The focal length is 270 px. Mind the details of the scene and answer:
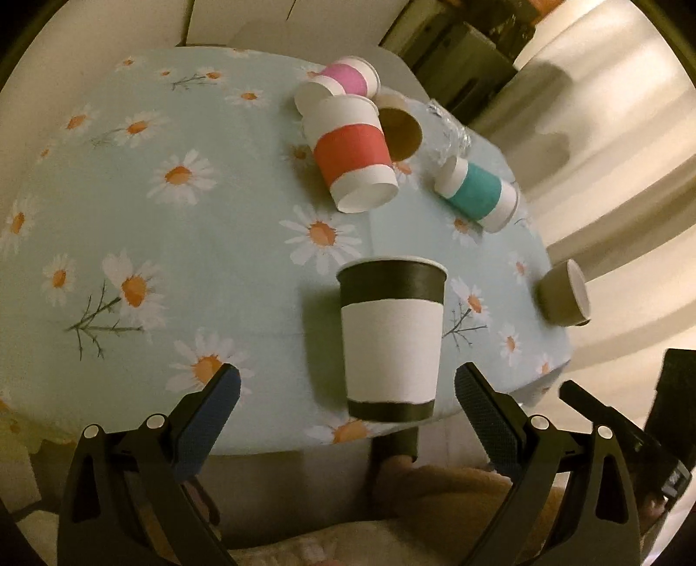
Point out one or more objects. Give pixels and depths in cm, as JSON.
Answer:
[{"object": "brown cup", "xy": [403, 129], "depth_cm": 24.4}, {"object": "teal-banded cup", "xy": [476, 194], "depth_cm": 26.8}, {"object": "red-banded cup", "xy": [353, 161], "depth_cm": 18.7}, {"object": "pink-banded cup", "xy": [344, 81], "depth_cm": 22.3}, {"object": "daisy tablecloth", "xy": [209, 244], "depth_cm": 16.9}, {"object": "black-and-white cup", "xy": [393, 340], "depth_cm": 14.1}]

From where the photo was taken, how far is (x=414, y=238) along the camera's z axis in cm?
25.7

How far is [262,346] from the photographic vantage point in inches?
6.45

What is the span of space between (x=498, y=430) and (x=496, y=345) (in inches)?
8.76

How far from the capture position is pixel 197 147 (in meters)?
0.187

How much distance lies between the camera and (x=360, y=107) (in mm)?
189

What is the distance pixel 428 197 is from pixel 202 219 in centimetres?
24.1

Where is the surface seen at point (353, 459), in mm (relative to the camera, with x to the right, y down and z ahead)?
(9, 397, 549)

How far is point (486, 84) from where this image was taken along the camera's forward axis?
0.749 meters

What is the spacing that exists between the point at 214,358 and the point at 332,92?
259mm

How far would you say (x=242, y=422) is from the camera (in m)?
0.141

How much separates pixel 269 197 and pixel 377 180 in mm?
87

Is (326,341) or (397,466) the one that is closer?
(326,341)

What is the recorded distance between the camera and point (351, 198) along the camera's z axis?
20.3 cm

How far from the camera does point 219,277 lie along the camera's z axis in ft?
0.543

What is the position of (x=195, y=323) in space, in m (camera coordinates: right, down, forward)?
(-0.097, 0.020, 0.150)

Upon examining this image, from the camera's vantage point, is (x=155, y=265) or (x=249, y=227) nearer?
(x=155, y=265)

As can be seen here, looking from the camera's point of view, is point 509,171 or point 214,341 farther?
point 509,171
